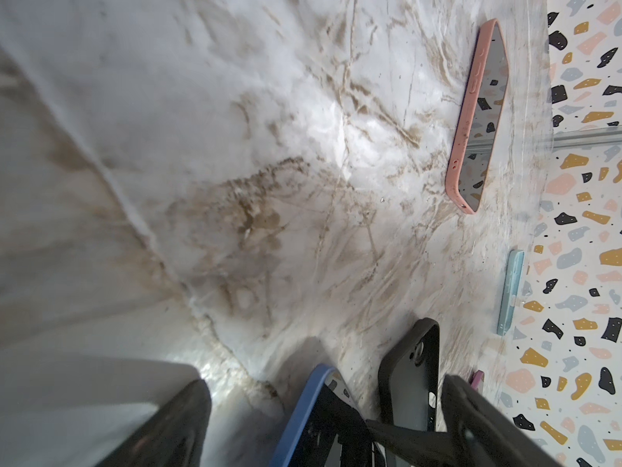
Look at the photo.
1. Does a rightward nudge carry the phone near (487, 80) toward the centre or away from the centre of the image?
1: toward the centre 2: away from the centre
2: away from the centre
2. One statement says the phone is right of the image centre; another says it is left. Which should be rejected, the first or the second?
1: the first 2: the second
2: the second
